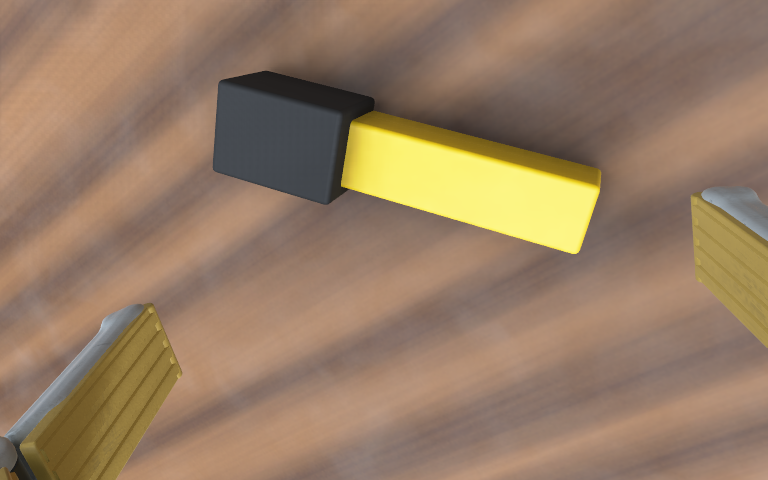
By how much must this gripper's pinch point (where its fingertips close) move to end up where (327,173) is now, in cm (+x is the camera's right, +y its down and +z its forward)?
(-2.9, -3.7, 5.7)

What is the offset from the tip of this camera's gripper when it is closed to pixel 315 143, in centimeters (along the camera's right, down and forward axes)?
(-3.3, -4.8, 5.4)

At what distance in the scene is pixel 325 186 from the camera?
0.757 feet

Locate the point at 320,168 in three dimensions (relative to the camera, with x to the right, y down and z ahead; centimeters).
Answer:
(-2.3, -2.6, 22.9)

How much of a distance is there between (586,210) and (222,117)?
0.441 feet

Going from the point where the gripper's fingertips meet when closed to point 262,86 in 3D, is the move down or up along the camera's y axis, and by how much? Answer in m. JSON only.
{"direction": "up", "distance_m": 0.070}

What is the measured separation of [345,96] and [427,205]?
53mm

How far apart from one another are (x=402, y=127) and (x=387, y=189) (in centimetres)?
2.4

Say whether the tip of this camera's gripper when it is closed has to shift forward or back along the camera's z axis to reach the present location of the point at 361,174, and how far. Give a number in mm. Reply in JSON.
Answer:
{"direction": "forward", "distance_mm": 63}

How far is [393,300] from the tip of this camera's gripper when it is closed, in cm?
10.9

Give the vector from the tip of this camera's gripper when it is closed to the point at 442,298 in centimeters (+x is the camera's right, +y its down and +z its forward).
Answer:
(1.6, 1.2, 9.9)

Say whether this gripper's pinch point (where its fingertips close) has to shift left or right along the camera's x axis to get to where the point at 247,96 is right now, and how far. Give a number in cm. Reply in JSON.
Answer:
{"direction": "left", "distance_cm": 5.8}

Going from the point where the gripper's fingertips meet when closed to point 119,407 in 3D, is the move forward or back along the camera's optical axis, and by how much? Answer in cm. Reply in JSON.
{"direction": "back", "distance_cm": 2.0}

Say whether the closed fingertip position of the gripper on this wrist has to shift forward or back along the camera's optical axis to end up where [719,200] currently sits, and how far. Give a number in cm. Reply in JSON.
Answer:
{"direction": "back", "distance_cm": 2.4}

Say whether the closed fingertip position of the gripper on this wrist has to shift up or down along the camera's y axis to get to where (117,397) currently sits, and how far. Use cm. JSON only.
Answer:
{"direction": "down", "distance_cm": 2.4}

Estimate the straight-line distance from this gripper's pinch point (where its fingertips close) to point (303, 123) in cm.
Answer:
8.5

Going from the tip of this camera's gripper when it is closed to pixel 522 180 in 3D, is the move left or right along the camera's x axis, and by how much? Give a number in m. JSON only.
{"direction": "right", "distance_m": 0.039}

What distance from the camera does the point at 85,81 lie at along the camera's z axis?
0.293m

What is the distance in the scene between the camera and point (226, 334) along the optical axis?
0.318m

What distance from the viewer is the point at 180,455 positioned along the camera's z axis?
0.361 m
